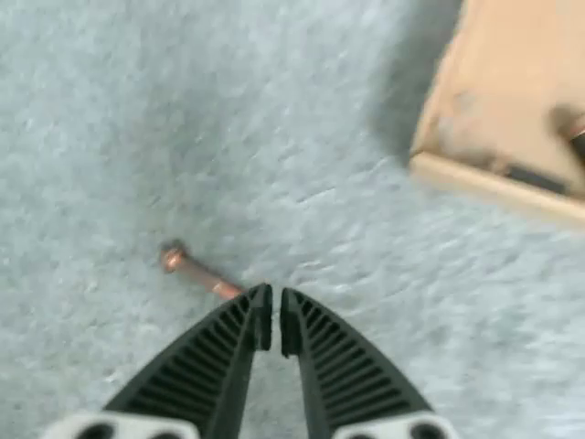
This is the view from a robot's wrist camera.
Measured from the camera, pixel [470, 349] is 24.6 centimeters away.
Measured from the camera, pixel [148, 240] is 29.9 centimeters away.
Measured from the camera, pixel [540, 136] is 24.5 centimeters away.
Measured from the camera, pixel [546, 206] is 19.9 centimeters away.
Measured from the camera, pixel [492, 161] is 25.0 centimeters away.
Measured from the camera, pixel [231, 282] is 28.2 centimeters away.
